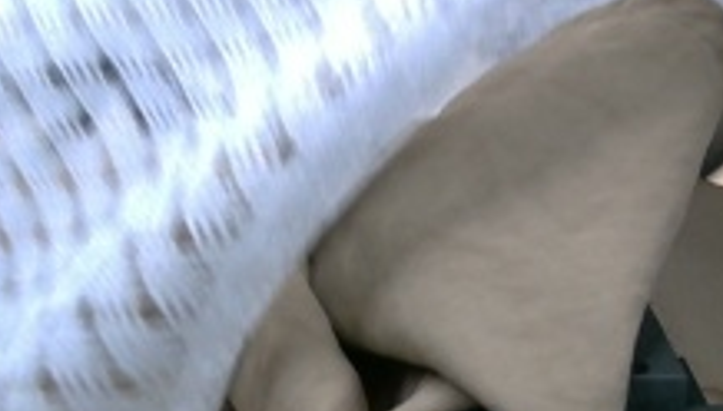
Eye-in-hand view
- the spot at 439,160 camera distance: 81 millimeters.
- estimated depth of the crumpled beige cloth seen at 522,253: 76 millimeters.
- lens-to-spot at 499,369 distance: 73 millimeters.
- the spot at 635,273 z distance from camera: 71 millimeters.
- the spot at 555,207 depth value: 76 millimeters.
